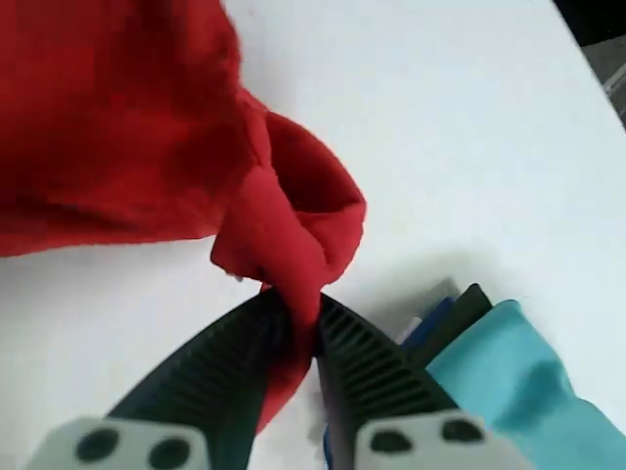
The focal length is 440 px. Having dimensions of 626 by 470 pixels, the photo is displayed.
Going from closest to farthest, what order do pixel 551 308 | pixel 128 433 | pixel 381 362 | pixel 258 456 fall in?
1. pixel 128 433
2. pixel 381 362
3. pixel 258 456
4. pixel 551 308

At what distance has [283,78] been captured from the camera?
272 mm

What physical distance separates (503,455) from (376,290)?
0.230m

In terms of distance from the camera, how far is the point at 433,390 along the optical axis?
8.9 cm

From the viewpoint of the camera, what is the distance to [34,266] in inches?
9.49

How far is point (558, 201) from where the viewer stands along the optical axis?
334mm

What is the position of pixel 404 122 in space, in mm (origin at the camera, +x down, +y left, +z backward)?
(-75, -54, -296)

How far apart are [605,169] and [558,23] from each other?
0.382ft

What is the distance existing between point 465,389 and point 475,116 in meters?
0.183

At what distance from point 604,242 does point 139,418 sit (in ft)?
1.225

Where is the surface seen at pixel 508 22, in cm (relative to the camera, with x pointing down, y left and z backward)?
(-15.0, -13.0, -31.2)

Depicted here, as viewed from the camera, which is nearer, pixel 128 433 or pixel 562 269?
pixel 128 433

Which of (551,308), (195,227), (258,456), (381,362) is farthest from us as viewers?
(551,308)

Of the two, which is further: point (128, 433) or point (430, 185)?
point (430, 185)

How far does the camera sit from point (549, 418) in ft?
0.832

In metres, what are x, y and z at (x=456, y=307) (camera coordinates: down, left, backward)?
(0.048, -0.088, -0.293)

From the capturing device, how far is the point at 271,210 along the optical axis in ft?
0.382

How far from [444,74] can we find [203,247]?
197 mm

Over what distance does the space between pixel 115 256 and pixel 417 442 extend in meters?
0.225

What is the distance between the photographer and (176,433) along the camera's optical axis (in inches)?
2.85

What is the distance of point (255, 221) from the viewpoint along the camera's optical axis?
0.115m

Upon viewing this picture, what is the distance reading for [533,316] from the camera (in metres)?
0.336

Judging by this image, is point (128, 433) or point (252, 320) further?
point (252, 320)
